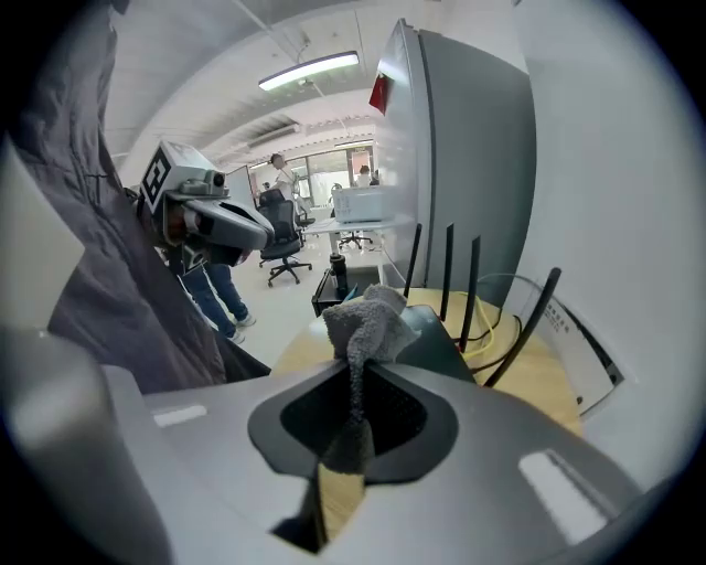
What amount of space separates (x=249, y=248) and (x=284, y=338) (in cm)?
136.8

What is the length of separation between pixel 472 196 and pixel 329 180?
450.5 centimetres

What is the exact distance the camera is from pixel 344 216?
46.89 inches

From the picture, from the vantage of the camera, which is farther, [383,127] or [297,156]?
[297,156]

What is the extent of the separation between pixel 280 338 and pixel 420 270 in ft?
4.22

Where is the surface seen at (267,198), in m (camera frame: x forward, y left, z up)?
(1.943, 1.174, 1.083)

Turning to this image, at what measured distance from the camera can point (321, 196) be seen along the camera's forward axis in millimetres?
4291

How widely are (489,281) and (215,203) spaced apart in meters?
0.84

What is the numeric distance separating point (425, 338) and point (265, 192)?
2456 millimetres

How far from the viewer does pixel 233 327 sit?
4.246 feet

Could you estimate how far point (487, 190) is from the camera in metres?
0.41

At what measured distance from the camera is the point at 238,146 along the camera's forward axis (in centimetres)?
275.5

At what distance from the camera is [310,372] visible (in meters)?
0.09

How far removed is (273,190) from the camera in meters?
1.94

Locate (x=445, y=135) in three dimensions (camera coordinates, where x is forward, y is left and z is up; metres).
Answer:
(0.326, -0.232, 0.378)

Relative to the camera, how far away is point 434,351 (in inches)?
9.97

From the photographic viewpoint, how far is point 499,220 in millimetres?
457

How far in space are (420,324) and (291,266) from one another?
7.319 feet

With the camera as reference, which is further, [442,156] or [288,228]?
[288,228]

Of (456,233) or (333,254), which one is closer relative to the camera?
(456,233)

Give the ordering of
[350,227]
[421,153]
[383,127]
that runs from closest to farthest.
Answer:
[421,153] < [383,127] < [350,227]

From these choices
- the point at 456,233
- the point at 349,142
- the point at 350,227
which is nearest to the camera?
the point at 456,233

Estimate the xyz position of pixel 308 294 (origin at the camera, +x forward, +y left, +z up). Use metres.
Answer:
(1.845, 0.540, -0.160)
